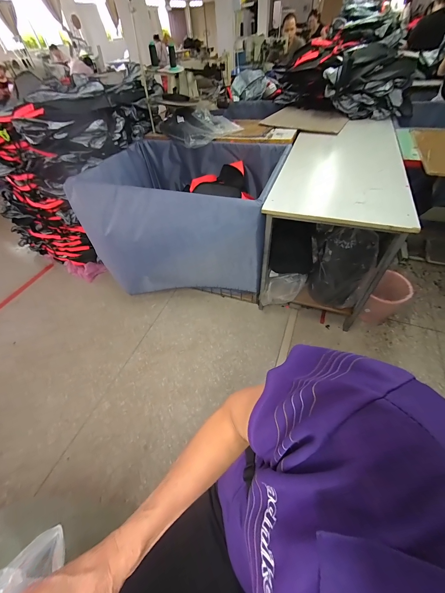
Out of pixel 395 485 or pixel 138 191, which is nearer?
pixel 395 485

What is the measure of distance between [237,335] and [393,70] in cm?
193.8

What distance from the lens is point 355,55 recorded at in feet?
4.676

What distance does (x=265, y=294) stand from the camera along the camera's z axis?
139.8cm

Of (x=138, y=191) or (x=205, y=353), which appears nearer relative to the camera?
(x=138, y=191)

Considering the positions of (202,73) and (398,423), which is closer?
(398,423)

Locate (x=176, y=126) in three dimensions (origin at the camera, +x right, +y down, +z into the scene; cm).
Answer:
(-30.4, -112.7, 152.5)

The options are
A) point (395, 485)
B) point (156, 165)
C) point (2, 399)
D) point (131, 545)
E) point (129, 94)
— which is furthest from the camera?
point (156, 165)

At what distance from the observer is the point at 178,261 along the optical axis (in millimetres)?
1372

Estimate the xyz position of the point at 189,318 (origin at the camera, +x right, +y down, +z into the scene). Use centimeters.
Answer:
(-22.1, 15.1, 155.4)

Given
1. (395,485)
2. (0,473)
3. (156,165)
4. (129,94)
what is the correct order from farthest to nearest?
(156,165), (129,94), (0,473), (395,485)

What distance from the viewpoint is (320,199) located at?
3.827ft

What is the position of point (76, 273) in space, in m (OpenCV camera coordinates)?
(-1.162, -0.183, 1.829)

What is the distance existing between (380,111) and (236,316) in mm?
1700

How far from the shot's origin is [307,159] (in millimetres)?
1252

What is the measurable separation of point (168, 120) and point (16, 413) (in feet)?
6.882

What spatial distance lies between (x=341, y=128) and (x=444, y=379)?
160.5 cm

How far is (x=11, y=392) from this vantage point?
131.5 cm

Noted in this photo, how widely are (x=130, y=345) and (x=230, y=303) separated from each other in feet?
2.294

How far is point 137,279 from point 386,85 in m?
1.970

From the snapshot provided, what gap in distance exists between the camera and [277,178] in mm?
1224

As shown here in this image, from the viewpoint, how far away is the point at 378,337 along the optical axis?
4.585 feet

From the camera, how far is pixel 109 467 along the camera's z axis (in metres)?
1.046
